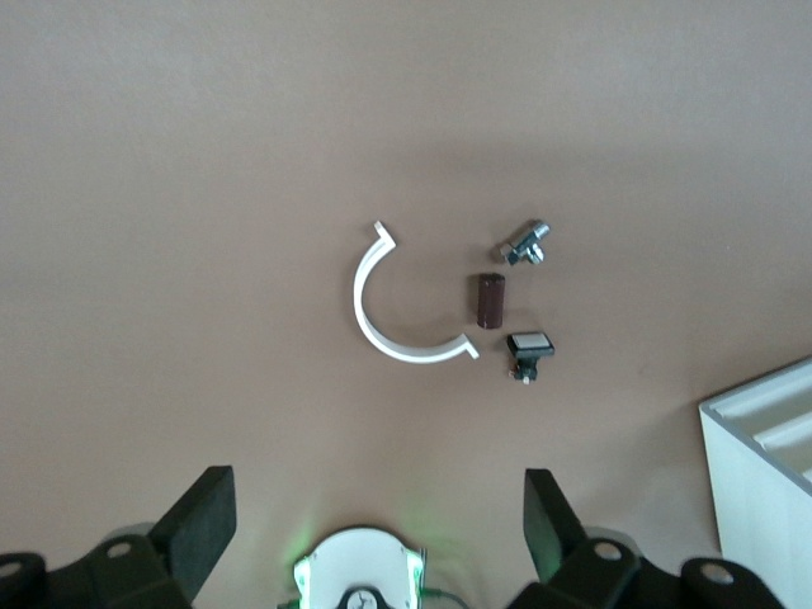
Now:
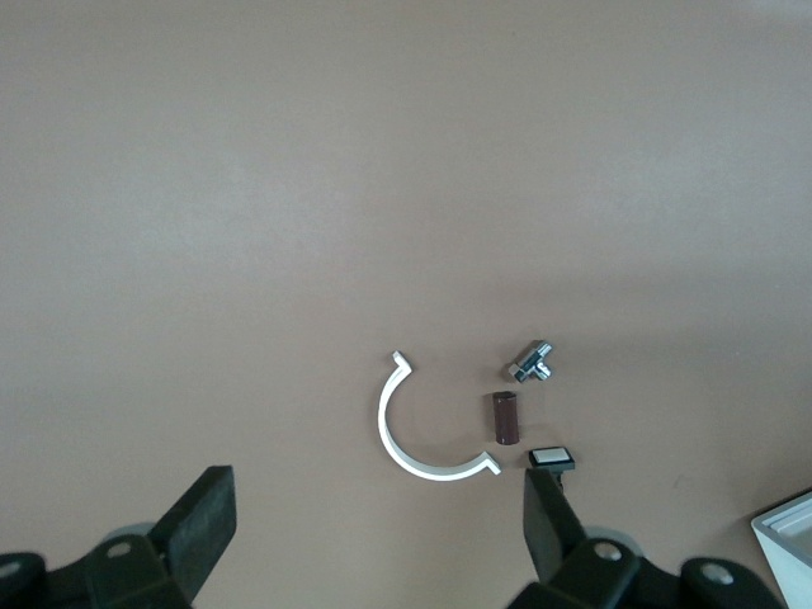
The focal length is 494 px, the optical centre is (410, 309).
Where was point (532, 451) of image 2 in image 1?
[512, 335]
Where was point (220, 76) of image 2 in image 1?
out of view
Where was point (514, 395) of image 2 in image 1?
[502, 278]
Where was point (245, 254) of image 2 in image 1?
[193, 85]
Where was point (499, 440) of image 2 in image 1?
[480, 324]
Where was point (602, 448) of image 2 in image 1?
[580, 335]
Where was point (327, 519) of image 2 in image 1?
[293, 397]
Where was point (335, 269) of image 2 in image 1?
[310, 116]
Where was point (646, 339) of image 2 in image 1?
[645, 226]
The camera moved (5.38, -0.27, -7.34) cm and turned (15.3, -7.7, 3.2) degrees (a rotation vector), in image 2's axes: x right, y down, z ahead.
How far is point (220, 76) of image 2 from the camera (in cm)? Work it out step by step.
Match in image 1: out of view, so can't triangulate
Estimated depth: about 56.8 cm
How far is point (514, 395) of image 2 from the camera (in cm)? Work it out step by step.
Match in image 1: (502, 278)
Lens distortion: small
With the camera's turn undone = (502, 278) rotated by (-15.3, 7.7, -3.2) degrees = (577, 405)
Disparity in x = 577 - 514 = 63 px
Pixels from centre = 577 - 410 = 167 px
Depth = (focal length * move right - pixels from centre * move ahead) / disparity = (494 * 5.38 - 167 * (-7.34)) / 63 = (2657.72 - (-1225.78)) / 63 = 3883.5 / 63 = 61.6 cm
